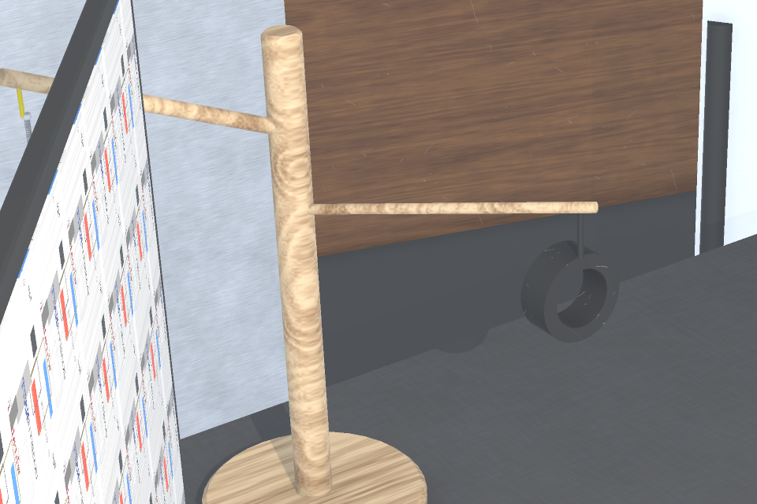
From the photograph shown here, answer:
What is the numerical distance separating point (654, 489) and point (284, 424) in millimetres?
236

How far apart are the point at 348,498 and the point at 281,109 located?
0.789 ft

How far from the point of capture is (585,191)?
11.463 ft

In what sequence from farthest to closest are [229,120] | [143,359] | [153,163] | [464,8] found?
[464,8] → [153,163] → [229,120] → [143,359]

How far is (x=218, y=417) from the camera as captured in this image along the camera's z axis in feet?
8.313

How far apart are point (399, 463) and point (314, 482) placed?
0.197ft

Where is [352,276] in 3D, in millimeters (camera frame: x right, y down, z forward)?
(-47, 43, 3305)

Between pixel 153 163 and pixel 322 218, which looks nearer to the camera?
pixel 153 163

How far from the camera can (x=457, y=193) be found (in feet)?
11.200

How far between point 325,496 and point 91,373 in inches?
18.79

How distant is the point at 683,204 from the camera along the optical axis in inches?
138.28

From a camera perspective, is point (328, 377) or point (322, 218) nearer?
point (328, 377)

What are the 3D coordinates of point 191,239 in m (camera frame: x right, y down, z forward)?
(-0.243, -0.017, 2.406)

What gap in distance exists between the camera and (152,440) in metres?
0.733

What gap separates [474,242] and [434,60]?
0.352 metres

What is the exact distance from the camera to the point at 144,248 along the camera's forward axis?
73.6 centimetres

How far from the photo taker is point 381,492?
1061 mm

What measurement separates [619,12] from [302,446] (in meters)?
2.425

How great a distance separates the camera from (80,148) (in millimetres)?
596

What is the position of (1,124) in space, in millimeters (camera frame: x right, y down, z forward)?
(-448, -151, 2201)

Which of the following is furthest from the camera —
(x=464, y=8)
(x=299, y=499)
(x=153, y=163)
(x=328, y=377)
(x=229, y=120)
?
(x=464, y=8)

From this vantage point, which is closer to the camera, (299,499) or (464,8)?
(299,499)

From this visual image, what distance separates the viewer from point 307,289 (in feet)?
3.281
